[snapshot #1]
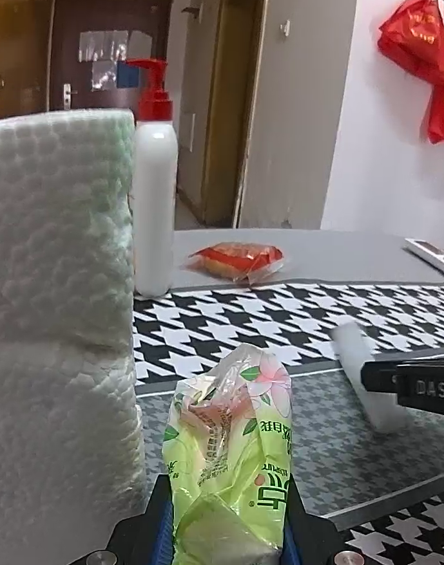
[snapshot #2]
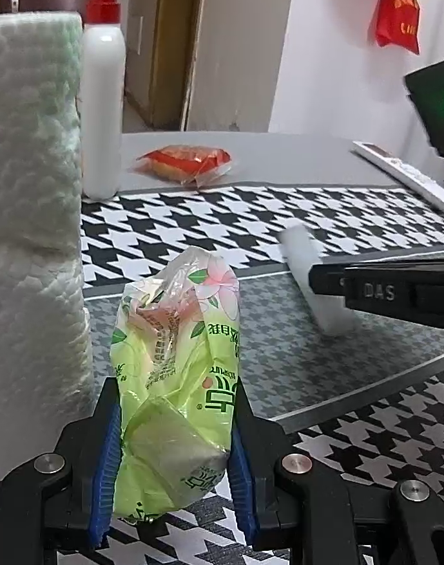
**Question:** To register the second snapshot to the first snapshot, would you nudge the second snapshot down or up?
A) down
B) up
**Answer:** A

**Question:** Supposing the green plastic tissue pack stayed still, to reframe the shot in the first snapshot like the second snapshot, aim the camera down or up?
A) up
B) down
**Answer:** B

